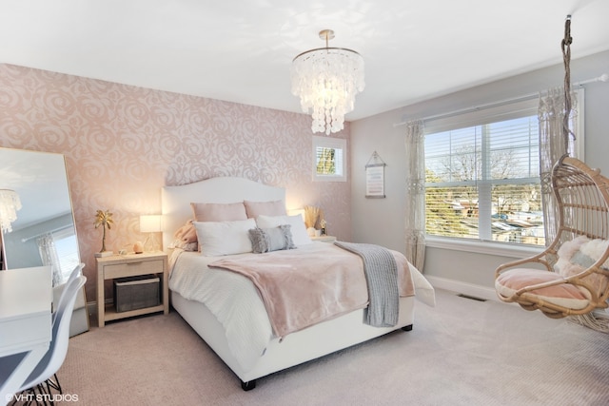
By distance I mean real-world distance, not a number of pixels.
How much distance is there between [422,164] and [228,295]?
128 inches

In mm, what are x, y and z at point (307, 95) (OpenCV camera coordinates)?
(25, -799, 2473)

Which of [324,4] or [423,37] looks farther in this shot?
[423,37]

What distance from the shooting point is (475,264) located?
13.0 feet

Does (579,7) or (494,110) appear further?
(494,110)

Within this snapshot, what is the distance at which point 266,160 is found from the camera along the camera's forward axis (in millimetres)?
4754

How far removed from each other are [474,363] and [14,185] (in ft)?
13.1

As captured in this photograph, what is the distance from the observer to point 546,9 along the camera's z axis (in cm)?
230

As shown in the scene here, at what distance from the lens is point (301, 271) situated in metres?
2.38

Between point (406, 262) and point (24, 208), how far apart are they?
339cm

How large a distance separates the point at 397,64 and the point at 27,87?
3.58 metres

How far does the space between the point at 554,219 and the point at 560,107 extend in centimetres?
107

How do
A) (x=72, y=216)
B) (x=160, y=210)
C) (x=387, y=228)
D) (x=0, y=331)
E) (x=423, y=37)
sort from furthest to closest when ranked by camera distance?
(x=387, y=228), (x=160, y=210), (x=72, y=216), (x=423, y=37), (x=0, y=331)

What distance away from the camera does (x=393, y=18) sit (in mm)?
2395

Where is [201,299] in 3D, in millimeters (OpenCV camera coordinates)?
(-809, 754, 2607)

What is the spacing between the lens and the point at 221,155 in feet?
14.3

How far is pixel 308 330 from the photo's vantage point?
2.32 meters

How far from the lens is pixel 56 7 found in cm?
222

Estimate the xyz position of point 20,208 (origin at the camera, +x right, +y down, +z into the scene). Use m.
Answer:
(-2.49, 0.05, 2.91)

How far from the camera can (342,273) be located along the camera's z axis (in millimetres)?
2525

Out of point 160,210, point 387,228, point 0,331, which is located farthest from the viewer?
point 387,228

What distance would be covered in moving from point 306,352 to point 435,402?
85 cm
